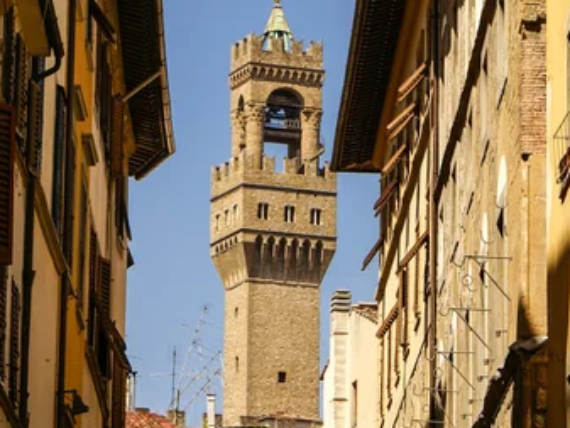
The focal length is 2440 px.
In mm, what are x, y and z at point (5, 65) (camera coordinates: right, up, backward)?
(-2041, 1088, -17809)

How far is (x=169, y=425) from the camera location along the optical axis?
239ft

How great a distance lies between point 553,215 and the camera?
18.2 meters

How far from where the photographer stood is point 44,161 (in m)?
21.9

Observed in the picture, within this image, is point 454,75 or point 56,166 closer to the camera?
point 56,166

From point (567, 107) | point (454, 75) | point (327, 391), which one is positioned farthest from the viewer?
point (327, 391)

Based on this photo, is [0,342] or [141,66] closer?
[0,342]

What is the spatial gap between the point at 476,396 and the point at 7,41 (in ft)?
26.8

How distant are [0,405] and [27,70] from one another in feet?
11.0

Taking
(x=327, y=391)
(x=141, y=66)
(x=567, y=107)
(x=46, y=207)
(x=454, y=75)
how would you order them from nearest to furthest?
(x=567, y=107) < (x=46, y=207) < (x=454, y=75) < (x=141, y=66) < (x=327, y=391)

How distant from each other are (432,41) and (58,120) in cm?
855

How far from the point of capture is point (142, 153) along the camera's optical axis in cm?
3984

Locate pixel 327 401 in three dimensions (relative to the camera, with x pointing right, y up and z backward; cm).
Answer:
(119, -530, -6879)

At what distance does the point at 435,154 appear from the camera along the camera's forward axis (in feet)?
99.5

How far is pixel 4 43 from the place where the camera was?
17.7 m

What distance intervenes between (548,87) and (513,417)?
2609 millimetres

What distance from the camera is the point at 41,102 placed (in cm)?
2142

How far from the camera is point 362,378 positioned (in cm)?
5858

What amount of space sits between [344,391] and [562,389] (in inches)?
1918

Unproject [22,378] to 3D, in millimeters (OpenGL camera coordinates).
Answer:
(-2114, -1323, -19620)

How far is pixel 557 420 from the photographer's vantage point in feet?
58.7

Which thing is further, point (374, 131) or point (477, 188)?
point (374, 131)

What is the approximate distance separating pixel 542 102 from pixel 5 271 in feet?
14.4
